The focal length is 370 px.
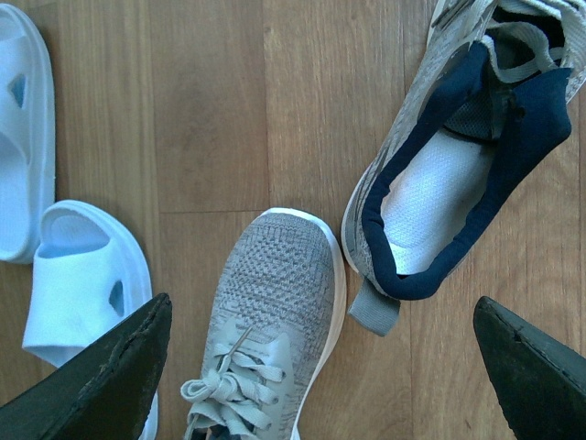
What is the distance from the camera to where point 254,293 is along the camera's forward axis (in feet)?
0.768

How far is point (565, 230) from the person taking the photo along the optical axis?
23.5 cm

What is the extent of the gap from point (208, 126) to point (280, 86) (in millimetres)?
70

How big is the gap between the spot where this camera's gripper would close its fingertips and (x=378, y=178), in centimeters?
9.3

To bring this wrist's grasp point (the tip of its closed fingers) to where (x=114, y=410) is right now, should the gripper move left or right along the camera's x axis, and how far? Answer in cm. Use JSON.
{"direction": "left", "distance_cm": 4.3}

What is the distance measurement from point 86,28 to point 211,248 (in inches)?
9.46

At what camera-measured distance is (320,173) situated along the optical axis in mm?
280

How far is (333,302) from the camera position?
25.2 cm

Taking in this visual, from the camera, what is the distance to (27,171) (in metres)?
0.336

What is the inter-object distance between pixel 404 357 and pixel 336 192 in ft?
0.433

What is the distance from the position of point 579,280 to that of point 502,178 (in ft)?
0.442

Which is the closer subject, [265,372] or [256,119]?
[265,372]

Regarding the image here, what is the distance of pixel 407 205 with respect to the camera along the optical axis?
222 mm

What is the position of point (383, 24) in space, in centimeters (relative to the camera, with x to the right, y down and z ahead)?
(6.5, -14.4, 26.1)

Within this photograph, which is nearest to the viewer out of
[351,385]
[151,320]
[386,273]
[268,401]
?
[151,320]

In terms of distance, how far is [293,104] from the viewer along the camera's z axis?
0.283m

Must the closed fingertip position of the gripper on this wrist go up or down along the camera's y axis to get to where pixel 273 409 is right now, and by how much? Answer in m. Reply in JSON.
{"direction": "down", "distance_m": 0.085}

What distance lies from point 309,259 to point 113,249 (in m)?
0.181

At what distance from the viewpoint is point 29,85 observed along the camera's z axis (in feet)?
1.086

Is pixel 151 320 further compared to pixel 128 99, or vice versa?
pixel 128 99

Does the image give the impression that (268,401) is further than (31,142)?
No

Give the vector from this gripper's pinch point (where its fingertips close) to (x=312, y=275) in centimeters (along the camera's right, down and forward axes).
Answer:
(0.5, 1.0, 13.2)

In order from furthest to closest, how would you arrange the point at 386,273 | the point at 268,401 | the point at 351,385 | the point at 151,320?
1. the point at 351,385
2. the point at 268,401
3. the point at 386,273
4. the point at 151,320

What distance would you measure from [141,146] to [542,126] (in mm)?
300

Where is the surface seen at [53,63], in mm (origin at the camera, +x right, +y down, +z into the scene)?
(-233, -156, 351)

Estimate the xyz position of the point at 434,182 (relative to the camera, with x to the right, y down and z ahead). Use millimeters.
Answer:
(86, -25, 221)

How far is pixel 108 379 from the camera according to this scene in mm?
68
